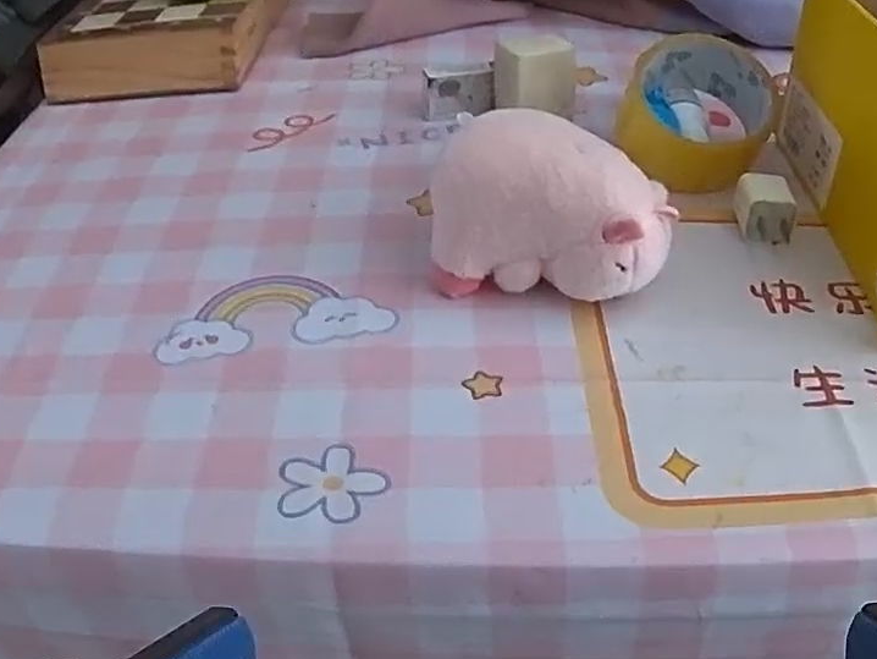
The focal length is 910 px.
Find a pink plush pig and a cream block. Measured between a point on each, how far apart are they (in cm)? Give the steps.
Pink plush pig: at (546, 210), depth ≈ 37.5 cm
Cream block: at (536, 76), depth ≈ 51.3 cm
Gap in the image plane ≈ 11.0 cm
Depth gap = 51.3 - 37.5 = 13.8 cm
Straight-line distance = √(gap in the image plane² + depth gap²) = √(11.0² + 13.8²) = 17.6 cm
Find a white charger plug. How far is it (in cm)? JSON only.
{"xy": [766, 210], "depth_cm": 45.2}
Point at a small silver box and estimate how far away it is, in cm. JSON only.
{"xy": [457, 91], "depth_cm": 53.4}
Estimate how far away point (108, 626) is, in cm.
31.1
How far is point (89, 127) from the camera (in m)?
0.525
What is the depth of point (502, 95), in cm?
52.8
